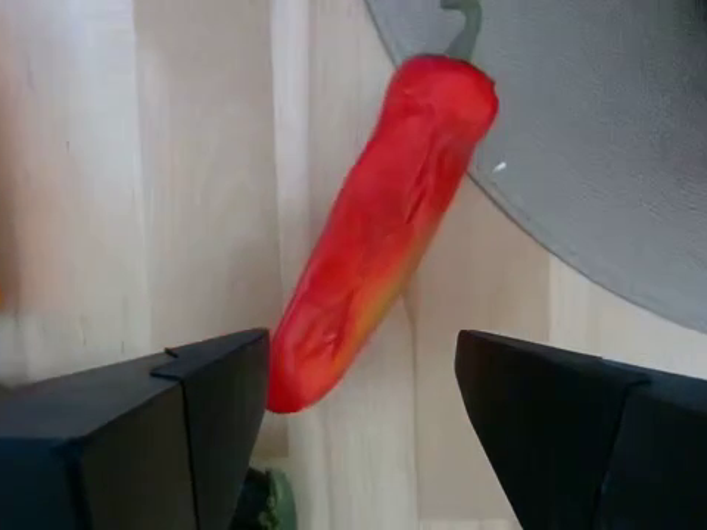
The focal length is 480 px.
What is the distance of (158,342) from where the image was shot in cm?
16.8

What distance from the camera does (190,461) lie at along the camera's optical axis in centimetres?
6.3

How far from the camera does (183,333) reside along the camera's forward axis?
0.168 m

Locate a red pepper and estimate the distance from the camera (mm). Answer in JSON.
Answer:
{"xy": [377, 228], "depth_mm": 137}

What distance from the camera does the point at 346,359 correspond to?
14.5 centimetres

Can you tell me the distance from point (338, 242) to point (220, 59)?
0.081 m

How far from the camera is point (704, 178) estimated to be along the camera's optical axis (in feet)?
0.547

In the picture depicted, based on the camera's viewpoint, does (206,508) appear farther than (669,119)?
No

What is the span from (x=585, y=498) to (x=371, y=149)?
9.9 cm

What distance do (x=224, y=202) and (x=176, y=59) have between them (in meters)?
0.052

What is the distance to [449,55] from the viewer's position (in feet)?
0.534

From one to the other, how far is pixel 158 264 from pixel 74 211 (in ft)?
0.118

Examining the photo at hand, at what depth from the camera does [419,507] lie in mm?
173

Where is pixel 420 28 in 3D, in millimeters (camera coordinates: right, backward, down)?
(22, -162, -80)

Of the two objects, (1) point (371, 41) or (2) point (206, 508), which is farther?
(1) point (371, 41)

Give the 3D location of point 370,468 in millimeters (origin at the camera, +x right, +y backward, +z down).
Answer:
(6, -172, 74)

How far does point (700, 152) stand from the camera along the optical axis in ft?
0.545
